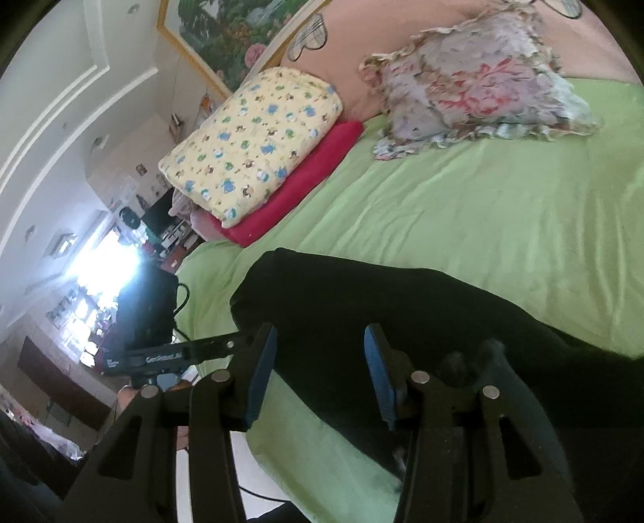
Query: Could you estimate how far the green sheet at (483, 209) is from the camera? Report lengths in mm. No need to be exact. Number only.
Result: 237
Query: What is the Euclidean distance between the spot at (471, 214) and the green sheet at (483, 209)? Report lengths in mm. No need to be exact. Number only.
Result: 17
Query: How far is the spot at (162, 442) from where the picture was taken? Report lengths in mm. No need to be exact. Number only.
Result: 46
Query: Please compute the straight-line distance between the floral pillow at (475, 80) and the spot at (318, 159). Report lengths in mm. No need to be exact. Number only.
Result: 424
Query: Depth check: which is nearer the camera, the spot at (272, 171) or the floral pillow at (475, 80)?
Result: floral pillow at (475, 80)
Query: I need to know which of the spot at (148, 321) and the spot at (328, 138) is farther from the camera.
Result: spot at (328, 138)
